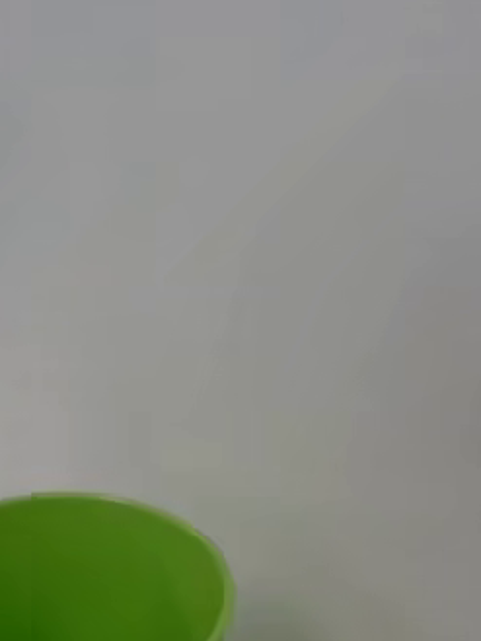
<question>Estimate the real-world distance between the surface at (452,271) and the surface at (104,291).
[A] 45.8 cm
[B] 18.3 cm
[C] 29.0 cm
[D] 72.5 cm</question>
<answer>C</answer>
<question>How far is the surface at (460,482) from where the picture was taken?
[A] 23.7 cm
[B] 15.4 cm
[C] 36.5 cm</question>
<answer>C</answer>
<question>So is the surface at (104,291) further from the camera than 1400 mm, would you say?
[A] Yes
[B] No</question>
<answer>B</answer>
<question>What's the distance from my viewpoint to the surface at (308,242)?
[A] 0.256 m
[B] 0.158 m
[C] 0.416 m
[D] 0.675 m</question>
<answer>C</answer>
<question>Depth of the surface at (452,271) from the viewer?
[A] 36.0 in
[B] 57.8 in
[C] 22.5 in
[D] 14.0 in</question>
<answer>D</answer>
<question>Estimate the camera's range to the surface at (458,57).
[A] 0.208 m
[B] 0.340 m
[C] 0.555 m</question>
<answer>B</answer>
